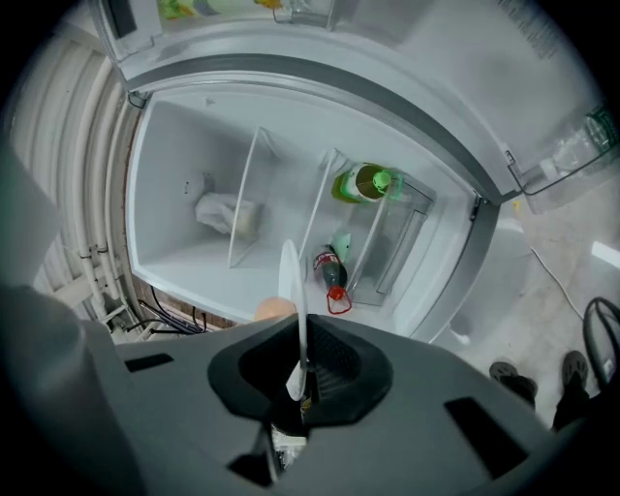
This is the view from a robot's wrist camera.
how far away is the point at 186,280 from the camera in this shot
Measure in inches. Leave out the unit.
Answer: 12.0
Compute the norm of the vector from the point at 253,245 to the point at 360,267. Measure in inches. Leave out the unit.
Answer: 18.1
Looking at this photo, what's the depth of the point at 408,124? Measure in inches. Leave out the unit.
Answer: 5.7
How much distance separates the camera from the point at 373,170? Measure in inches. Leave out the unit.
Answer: 13.0
